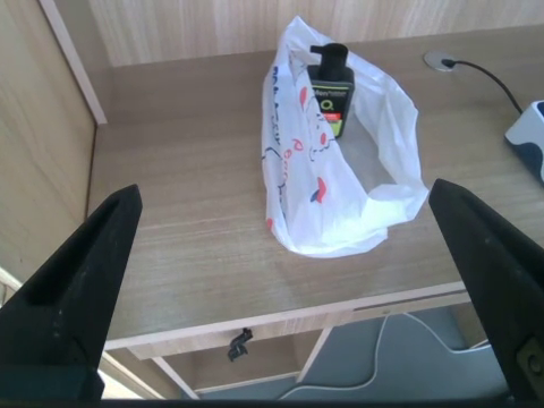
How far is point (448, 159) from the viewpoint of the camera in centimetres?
52.5

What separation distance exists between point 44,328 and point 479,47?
796 millimetres

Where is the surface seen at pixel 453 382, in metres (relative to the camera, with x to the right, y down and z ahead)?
(0.480, 0.474, 1.003)

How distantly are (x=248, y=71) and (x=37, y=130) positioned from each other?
360 millimetres

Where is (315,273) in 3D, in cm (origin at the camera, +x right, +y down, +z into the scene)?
(4.8, 7.8, 41.8)

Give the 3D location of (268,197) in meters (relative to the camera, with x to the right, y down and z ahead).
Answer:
(-0.006, -0.007, 0.436)

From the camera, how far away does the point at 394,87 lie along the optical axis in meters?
0.52

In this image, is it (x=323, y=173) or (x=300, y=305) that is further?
(x=300, y=305)

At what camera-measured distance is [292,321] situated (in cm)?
43.6

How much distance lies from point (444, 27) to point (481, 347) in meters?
0.85

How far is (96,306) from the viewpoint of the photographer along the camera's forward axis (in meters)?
0.09

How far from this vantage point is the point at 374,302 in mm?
413

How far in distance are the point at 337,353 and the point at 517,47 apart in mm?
809

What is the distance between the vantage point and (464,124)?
1.859 ft

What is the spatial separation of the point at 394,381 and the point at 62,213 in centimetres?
93.9

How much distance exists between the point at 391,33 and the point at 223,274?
532 mm

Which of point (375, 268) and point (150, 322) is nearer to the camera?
point (150, 322)

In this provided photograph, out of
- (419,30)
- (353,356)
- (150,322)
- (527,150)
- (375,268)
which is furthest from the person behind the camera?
(353,356)

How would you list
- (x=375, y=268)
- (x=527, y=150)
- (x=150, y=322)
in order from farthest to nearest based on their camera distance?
(x=527, y=150), (x=375, y=268), (x=150, y=322)

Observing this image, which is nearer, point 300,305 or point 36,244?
point 36,244

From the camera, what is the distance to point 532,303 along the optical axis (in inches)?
3.30

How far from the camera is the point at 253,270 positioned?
41.7 centimetres

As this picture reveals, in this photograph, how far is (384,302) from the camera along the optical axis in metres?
0.42
